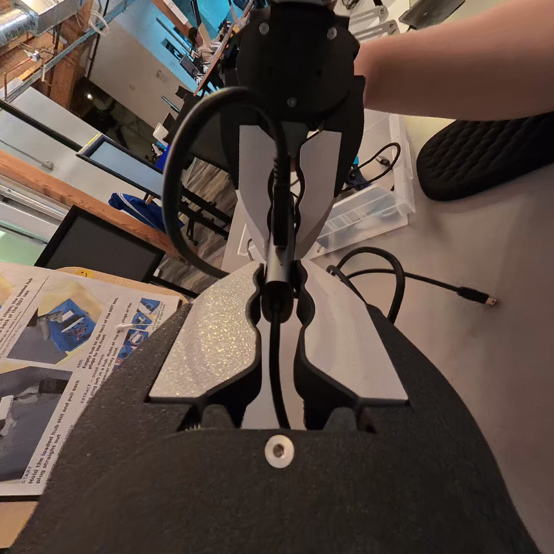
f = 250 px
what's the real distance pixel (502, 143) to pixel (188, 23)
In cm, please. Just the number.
695.8

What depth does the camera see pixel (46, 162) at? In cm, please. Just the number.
415.0

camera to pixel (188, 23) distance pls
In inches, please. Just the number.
193.0

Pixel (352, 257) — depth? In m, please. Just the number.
0.395

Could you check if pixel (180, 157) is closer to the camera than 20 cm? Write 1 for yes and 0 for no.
1

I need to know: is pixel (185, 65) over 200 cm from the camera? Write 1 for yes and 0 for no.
1

